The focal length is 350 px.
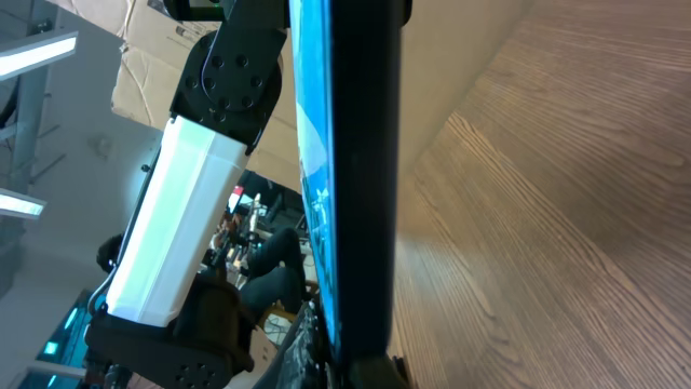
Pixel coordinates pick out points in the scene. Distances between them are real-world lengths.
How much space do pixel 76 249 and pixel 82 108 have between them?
6.275 feet

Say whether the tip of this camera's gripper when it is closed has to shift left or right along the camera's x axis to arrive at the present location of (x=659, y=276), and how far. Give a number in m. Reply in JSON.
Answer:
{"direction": "right", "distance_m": 0.314}

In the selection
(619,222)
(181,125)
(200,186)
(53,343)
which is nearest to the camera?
(181,125)

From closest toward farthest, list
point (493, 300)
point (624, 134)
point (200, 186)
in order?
1. point (200, 186)
2. point (624, 134)
3. point (493, 300)

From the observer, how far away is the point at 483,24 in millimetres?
759

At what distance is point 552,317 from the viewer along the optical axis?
421 millimetres

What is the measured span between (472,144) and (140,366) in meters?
0.646

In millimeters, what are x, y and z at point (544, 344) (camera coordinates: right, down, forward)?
(242, 181, 416)

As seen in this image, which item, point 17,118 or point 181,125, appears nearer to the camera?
point 181,125

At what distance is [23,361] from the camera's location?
421.1 cm

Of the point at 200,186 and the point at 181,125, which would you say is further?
the point at 200,186

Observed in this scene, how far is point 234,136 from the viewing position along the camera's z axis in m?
0.239

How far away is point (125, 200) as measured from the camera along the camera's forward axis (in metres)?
4.537

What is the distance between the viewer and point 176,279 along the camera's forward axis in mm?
280

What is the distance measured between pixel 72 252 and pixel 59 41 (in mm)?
2703

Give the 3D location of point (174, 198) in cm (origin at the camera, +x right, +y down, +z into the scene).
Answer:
(-12.1, 0.4, 25.2)

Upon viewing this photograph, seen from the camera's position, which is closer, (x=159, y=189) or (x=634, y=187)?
(x=159, y=189)

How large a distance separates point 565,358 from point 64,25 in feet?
16.425

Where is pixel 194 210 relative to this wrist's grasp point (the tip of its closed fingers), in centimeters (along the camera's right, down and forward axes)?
(-10.9, -2.2, 16.3)

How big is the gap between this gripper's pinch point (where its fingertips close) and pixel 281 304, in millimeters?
2277

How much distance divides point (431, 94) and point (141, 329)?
0.748 metres

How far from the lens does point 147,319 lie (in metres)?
0.287

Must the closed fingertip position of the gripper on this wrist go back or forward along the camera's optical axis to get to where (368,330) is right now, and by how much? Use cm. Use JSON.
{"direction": "back", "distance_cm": 2.8}

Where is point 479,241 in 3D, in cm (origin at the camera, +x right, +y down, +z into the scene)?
(22.7, 8.0, 57.9)

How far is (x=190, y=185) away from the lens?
24.9 centimetres

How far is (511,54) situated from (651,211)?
45.3cm

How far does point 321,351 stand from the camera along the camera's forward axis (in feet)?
0.221
